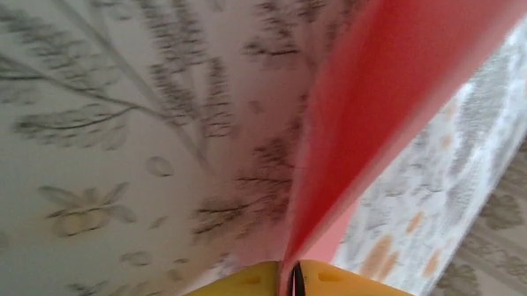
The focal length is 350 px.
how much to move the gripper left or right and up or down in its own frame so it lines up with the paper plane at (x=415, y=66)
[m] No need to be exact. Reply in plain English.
It's 0.04 m right and 0.05 m up in the gripper's frame.
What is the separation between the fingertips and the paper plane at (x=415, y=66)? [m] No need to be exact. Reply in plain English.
roughly 0.08 m
